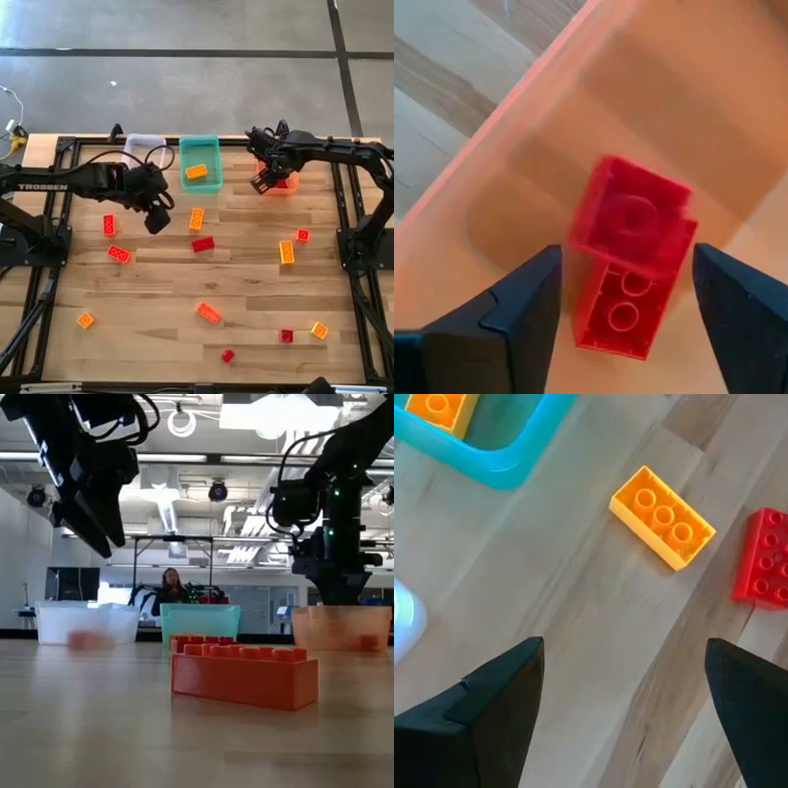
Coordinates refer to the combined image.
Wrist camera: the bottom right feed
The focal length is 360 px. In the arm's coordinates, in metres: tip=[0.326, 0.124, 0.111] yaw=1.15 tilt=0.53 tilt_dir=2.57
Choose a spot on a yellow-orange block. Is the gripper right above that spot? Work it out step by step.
Yellow-orange block: at (662, 517)
Going straight down, the gripper lands at: (598, 656)
Error right in the image ≈ 0.041 m
Error up in the image ≈ 0.090 m
Image right, in the arm's axes = (cos(yaw), sin(yaw)) = (cos(1.15), sin(1.15)) = (0.408, 0.913)
Image up, in the arm's axes = (-sin(yaw), cos(yaw)) = (-0.913, 0.408)
Move = error right * image right + error up * image up = 0.041 * (0.408, 0.913) + 0.090 * (-0.913, 0.408) = (-0.065, 0.074) m
Target = tip + move = (0.326, 0.124) + (-0.065, 0.074) = (0.261, 0.198) m
Distance to move = sqrt((-0.065)^2 + 0.074^2) = 0.098 m
Lined up (within 0.02 m)? 0.098 >= 0.02, so no
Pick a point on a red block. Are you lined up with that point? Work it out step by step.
Red block: at (770, 559)
Going straight down, the gripper lands at: (598, 656)
Error right in the image ≈ 0.112 m
Error up in the image ≈ 0.063 m
Image right, in the arm's axes = (cos(yaw), sin(yaw)) = (cos(1.15), sin(1.15)) = (0.408, 0.913)
Image up, in the arm's axes = (-sin(yaw), cos(yaw)) = (-0.913, 0.408)
Move = error right * image right + error up * image up = 0.112 * (0.408, 0.913) + 0.063 * (-0.913, 0.408) = (-0.012, 0.128) m
Target = tip + move = (0.326, 0.124) + (-0.012, 0.128) = (0.314, 0.252) m
Distance to move = sqrt((-0.012)^2 + 0.128^2) = 0.129 m
Lined up (within 0.02 m)? 0.129 >= 0.02, so no
